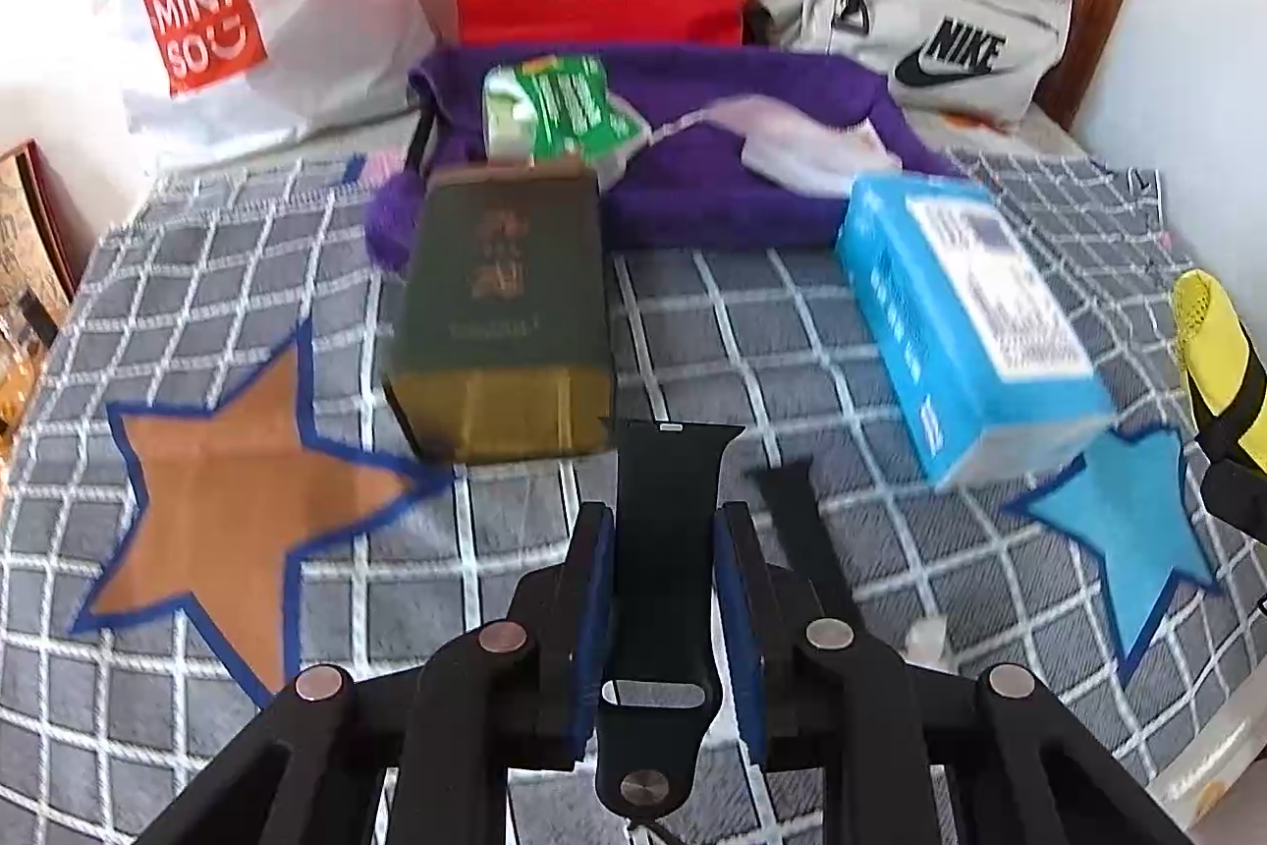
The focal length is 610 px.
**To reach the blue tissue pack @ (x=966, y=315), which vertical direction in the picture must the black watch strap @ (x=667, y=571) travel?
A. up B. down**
A. up

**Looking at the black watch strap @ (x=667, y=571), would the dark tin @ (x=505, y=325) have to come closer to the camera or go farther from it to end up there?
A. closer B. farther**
A. closer

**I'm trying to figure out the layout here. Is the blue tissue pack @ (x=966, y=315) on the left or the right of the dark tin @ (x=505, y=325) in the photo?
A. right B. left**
A. right

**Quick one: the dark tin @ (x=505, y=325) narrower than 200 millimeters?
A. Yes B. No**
A. Yes

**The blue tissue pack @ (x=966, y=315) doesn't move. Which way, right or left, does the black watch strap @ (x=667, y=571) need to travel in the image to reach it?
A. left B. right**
B. right

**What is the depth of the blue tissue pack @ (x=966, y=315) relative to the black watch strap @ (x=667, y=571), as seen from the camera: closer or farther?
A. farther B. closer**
A. farther

